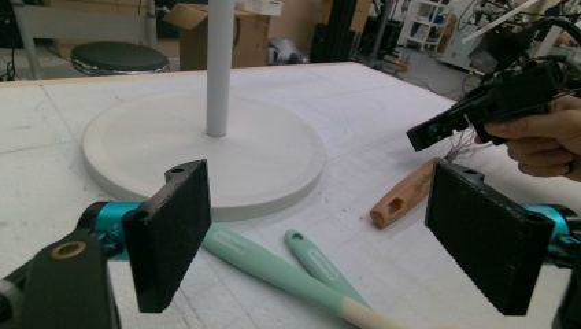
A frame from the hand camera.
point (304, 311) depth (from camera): 158 mm.
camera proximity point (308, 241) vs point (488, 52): Point (308, 241).
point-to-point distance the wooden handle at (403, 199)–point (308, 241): 91 mm.
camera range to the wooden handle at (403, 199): 234 mm.
